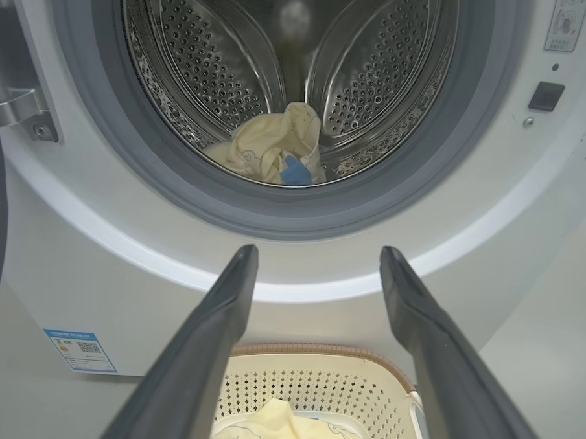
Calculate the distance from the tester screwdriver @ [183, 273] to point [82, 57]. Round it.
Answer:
not visible
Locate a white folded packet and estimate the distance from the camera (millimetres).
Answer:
not visible
From the camera's viewpoint, is point [59, 8] closer in than point [396, 390]?
Answer:
yes
